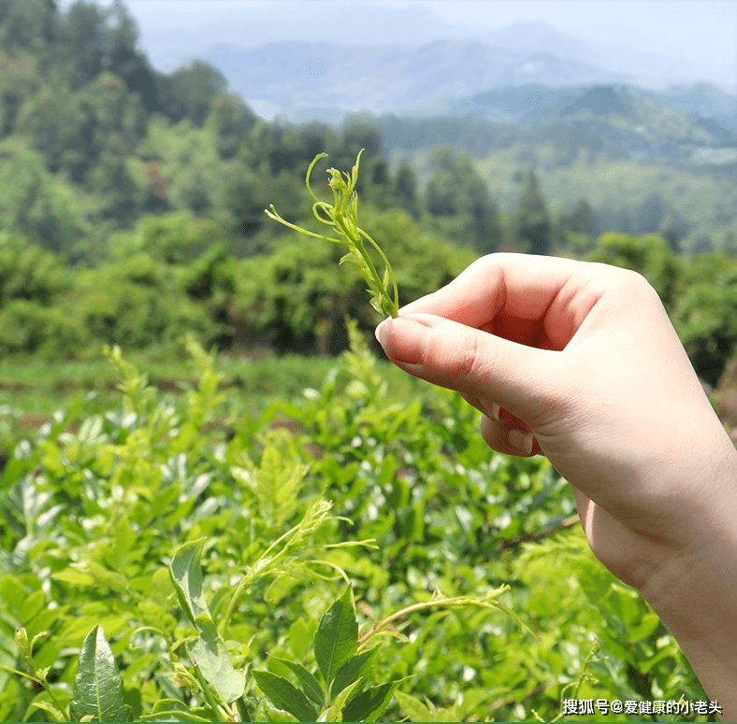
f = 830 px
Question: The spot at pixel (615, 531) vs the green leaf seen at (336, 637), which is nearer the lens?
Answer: the green leaf seen at (336, 637)

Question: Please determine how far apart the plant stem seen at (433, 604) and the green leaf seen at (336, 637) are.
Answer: 1.5 inches

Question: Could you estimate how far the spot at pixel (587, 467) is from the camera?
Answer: 15.7 inches

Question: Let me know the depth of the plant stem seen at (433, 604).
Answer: 12.4 inches

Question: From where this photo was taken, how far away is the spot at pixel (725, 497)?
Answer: 15.3 inches

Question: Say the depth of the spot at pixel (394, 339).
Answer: 15.7 inches

